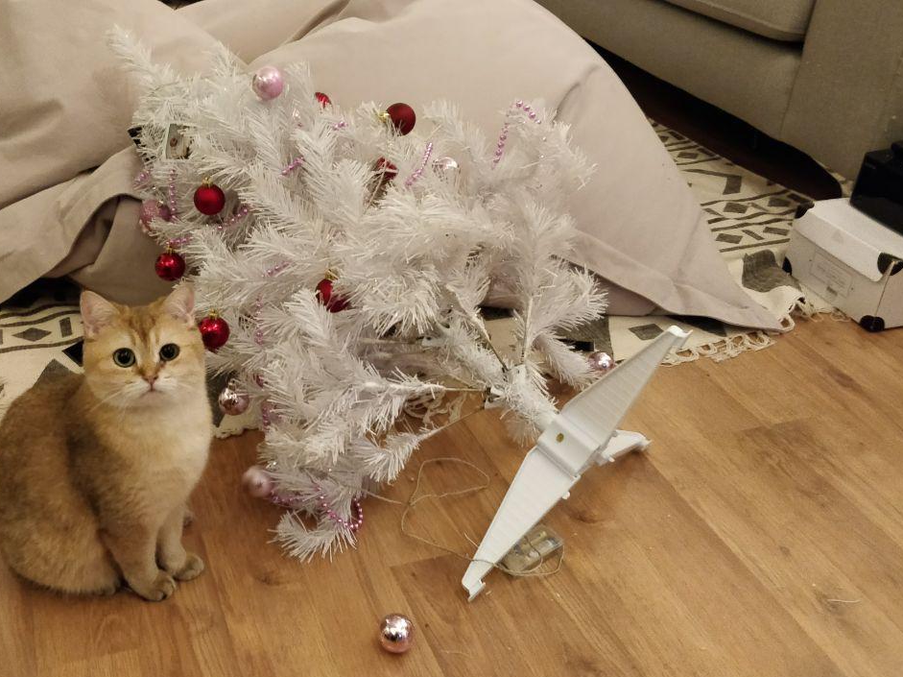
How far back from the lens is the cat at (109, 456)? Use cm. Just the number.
140.3

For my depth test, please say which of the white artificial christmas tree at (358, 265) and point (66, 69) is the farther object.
point (66, 69)

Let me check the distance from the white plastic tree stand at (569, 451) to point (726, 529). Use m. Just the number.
0.228

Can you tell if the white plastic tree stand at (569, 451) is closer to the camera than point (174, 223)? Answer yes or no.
Yes

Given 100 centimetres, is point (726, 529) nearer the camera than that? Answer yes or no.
No

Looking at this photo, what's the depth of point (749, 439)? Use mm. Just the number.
1732

